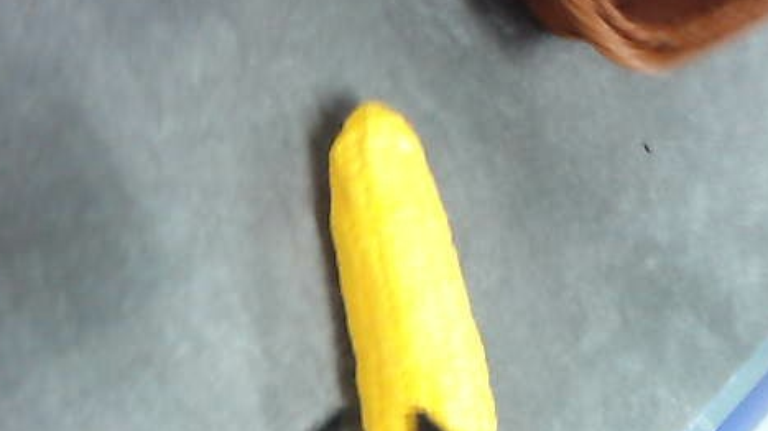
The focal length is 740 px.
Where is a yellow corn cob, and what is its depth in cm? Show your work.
Pixel: (410, 321)
Endpoints: (344, 304), (462, 283)
Apparent size = √((462 − 344)² + (304 − 283)²) = 120 px
Actual size ≈ 4.0 cm
Depth = focal length × actual size ÷ apparent size = 740 × 4.0 ÷ 120 = 24.7 cm
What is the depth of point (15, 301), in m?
0.205
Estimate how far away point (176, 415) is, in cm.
22.5
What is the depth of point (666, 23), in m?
0.286
